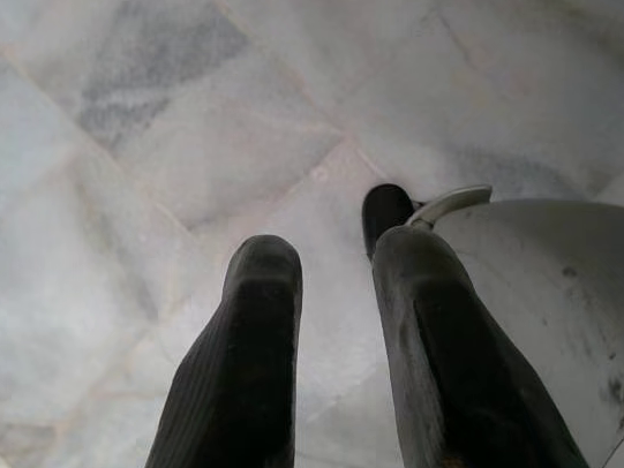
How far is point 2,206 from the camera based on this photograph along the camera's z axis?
0.682 m

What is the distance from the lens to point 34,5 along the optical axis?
651mm

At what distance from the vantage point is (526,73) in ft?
2.053

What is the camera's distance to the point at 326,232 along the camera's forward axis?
65.6 centimetres

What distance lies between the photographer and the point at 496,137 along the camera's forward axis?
0.634m

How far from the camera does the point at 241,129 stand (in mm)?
649

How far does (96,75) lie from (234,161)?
0.232 metres

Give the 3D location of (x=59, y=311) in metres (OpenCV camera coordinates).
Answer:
(-0.378, 0.116, 0.693)

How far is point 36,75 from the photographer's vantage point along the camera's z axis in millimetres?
660

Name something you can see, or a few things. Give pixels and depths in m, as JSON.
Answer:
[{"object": "tiled floor", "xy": [107, 133], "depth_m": 0.661}]

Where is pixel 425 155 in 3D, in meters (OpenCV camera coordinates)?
(0.153, -0.108, 0.640)

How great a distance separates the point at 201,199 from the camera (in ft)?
2.172

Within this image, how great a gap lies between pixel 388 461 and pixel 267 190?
430 millimetres

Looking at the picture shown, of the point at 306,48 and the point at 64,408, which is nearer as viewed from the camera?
the point at 306,48

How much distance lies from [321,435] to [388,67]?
0.529 m

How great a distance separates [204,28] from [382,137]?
287 mm
